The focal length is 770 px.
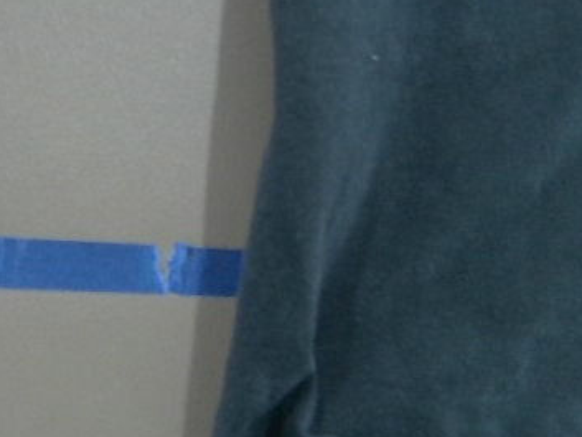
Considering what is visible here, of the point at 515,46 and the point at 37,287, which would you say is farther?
the point at 515,46

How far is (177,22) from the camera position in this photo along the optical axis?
0.157 metres

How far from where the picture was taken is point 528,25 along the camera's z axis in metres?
0.185

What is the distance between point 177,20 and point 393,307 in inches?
3.06

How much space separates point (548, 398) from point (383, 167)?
6.7cm

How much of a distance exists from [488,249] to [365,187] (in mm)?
34

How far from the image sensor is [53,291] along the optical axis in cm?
14.9

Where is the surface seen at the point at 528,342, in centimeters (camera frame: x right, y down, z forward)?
(5.4, 2.8, 18.5)

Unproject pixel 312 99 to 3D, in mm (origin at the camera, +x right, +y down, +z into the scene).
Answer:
(4, -25, 162)

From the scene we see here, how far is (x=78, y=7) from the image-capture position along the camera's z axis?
0.150m

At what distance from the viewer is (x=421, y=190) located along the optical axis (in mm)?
176

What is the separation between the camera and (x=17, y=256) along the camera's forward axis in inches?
5.75

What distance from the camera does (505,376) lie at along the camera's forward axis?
0.599ft

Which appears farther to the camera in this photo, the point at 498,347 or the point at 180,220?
the point at 498,347

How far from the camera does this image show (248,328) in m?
0.159

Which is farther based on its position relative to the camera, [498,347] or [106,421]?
[498,347]

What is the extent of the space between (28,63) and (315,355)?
0.279 ft

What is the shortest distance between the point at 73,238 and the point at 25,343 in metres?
0.022

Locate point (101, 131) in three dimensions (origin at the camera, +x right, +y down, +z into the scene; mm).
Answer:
(-38, -18, 152)

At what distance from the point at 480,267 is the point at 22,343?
0.102 meters

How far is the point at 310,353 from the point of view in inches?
6.42
